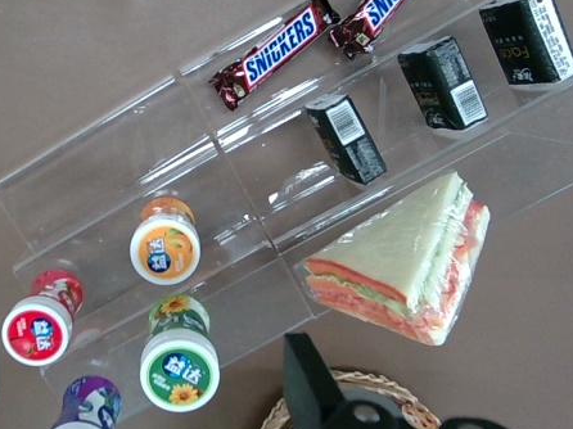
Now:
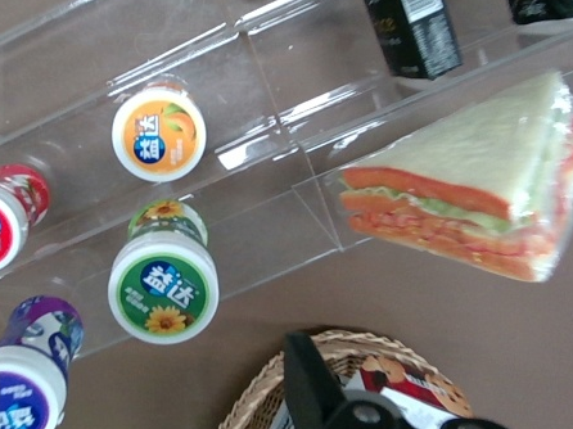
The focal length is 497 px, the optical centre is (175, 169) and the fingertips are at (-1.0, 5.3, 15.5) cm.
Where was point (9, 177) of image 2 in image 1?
[52, 284]
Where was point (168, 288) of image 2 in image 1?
[182, 371]
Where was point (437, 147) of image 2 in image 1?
[366, 245]
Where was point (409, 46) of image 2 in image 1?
[345, 160]
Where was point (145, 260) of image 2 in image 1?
[164, 353]
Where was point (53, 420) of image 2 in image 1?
out of view
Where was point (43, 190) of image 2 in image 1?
[78, 288]
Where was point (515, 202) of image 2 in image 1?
[411, 295]
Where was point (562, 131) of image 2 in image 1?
[455, 225]
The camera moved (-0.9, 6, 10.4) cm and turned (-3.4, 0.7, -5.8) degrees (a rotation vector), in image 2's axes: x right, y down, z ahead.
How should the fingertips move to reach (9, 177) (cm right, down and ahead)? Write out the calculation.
In image 1: (52, 284)
Lens distortion: small
With the camera's turn undone = (52, 284) rotated by (3.4, -0.7, 5.8) degrees = (38, 241)
Disparity in y = 241 - 177 = 64 px
Pixels from centre = 241 - 169 = 72 px
Depth = (focal length * move down - pixels from centre * move ahead) / disparity = (497 * 6 - 72 * 10.4) / 64 = (2982 - 748.8) / 64 = 2233.2 / 64 = 34.9 cm
Right of the camera = (x - centre x) * depth / focal length = (9 - 175) * 34.9 / 497 = -11.7 cm
Down from the camera = (y - centre y) * depth / focal length = (177 - 169) * 34.9 / 497 = 0.6 cm
Offset = (right, down, depth) - fingertips = (-11.7, 0.6, 34.9) - (-1.0, 5.3, 15.5) = (-10.7, -4.7, 19.4) cm
Between the fingers? no
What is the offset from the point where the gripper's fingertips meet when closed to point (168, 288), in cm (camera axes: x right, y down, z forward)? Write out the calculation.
In image 1: (182, 371)
Lens distortion: small
With the camera's turn undone = (182, 371) rotated by (3.4, -0.7, 5.8) degrees = (157, 337)
Disparity in y = 337 - 288 = 49 px
Pixels from centre = 337 - 169 = 168 px
Depth = (focal length * move down - pixels from centre * move ahead) / disparity = (497 * 6 - 168 * 10.4) / 49 = (2982 - 1747.2) / 49 = 1234.8 / 49 = 25.2 cm
Right of the camera = (x - centre x) * depth / focal length = (168 - 175) * 25.2 / 497 = -0.4 cm
Down from the camera = (y - centre y) * depth / focal length = (288 - 169) * 25.2 / 497 = 6.0 cm
Offset = (right, down, depth) - fingertips = (-0.4, 6.0, 25.2) - (-1.0, 5.3, 15.5) = (0.6, 0.7, 9.7) cm
Between the fingers? no
